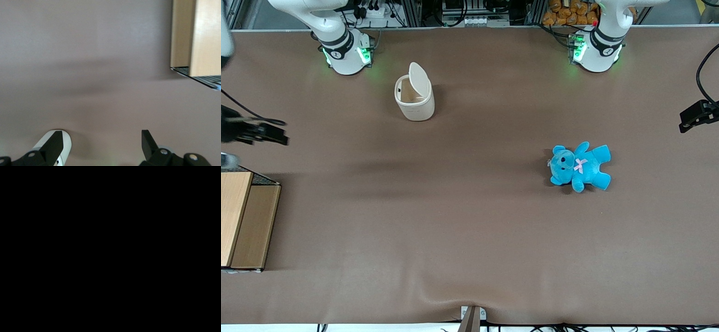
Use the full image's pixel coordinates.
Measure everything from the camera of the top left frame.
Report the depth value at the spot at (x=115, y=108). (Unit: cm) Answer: Depth: 57.2 cm.
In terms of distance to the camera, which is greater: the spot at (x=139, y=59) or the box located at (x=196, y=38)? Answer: The spot at (x=139, y=59) lies farther out.
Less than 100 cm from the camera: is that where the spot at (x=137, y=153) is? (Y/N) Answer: Y.
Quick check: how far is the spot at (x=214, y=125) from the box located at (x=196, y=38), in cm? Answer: About 43.9 cm, straight-line.
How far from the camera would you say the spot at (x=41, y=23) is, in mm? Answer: 493 mm or so.
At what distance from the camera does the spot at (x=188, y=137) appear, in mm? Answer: Somewhere near 591 mm.
